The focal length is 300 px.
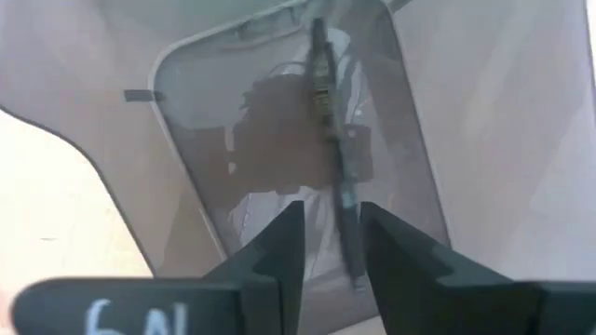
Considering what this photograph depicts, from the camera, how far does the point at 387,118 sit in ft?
0.523

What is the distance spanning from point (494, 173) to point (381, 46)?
0.328 ft

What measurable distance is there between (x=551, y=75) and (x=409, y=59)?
0.084 metres

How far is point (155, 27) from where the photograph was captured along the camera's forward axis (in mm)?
139

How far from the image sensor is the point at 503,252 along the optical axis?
0.187 m

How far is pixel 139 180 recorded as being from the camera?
15.4cm

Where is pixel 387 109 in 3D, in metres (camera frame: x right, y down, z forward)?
(0.048, -0.031, 0.158)

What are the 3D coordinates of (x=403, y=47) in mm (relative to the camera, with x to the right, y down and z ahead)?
(55, -61, 155)

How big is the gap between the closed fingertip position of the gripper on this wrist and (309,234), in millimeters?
65

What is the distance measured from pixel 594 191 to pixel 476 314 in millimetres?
207

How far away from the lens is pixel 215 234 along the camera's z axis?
6.54 inches

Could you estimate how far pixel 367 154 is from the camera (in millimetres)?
163

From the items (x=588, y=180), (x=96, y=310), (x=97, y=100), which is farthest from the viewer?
(x=588, y=180)

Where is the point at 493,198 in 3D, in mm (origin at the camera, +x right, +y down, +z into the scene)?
(116, 18, 178)

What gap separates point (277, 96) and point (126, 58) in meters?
0.072

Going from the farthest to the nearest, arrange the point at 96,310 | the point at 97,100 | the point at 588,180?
the point at 588,180
the point at 97,100
the point at 96,310

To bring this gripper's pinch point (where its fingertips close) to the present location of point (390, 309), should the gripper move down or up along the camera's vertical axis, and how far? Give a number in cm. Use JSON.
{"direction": "down", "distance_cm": 1.8}

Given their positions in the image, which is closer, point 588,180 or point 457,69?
point 457,69

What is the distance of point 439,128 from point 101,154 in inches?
6.93

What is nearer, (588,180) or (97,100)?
(97,100)

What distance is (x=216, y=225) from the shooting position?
0.165 meters

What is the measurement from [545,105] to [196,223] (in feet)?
0.675

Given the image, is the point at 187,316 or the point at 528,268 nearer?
the point at 187,316

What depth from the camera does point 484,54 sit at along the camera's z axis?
0.161 meters

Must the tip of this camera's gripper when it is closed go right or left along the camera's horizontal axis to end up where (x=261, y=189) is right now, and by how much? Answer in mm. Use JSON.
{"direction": "left", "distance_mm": 29}

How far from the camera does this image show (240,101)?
150mm

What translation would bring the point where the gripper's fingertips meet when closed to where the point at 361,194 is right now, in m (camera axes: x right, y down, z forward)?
(0.026, -0.003, 0.059)
